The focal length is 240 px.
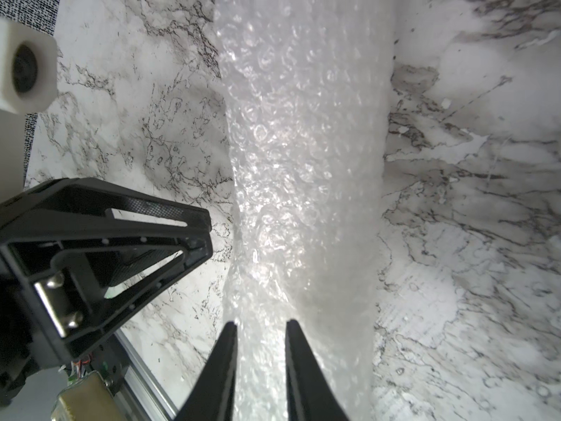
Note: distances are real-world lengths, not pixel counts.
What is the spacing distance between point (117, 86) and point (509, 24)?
35.1 cm

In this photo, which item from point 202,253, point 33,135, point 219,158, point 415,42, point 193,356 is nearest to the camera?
point 202,253

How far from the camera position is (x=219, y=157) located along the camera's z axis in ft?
0.693

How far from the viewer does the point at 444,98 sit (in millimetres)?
147

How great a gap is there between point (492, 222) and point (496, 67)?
7.9 cm

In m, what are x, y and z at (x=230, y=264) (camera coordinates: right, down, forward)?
(-0.046, 0.045, 0.210)

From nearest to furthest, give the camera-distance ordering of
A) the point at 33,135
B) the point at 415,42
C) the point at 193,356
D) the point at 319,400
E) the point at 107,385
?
the point at 319,400
the point at 415,42
the point at 193,356
the point at 107,385
the point at 33,135

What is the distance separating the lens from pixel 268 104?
11.4 centimetres

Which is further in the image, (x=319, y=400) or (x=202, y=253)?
(x=202, y=253)

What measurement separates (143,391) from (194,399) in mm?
295

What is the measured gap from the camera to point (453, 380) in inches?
5.99

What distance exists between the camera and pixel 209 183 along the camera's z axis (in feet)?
0.711

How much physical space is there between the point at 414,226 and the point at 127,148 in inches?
11.65

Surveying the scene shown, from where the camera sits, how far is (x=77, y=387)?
0.857 feet

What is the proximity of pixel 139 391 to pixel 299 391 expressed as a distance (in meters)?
0.313

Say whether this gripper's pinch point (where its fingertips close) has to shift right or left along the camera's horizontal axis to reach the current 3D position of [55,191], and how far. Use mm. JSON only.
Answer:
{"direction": "left", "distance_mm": 102}

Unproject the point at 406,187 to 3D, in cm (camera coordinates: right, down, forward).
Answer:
(7.8, -1.4, 15.6)

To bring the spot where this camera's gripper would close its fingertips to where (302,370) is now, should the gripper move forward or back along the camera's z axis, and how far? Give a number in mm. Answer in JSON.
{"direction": "back", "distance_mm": 25}

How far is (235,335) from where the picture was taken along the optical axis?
8.9cm

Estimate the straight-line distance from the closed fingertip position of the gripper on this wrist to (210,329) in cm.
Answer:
15.0

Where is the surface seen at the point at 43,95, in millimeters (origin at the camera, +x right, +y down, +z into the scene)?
(-95, -43, 84)

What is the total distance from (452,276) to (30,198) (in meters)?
0.225

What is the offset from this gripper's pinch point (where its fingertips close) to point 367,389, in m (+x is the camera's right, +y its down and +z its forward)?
(0.064, 0.060, 0.066)

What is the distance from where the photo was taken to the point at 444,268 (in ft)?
0.495

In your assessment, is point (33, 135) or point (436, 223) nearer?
point (436, 223)

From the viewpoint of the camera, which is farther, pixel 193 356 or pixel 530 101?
pixel 193 356

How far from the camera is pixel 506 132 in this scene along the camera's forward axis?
138mm
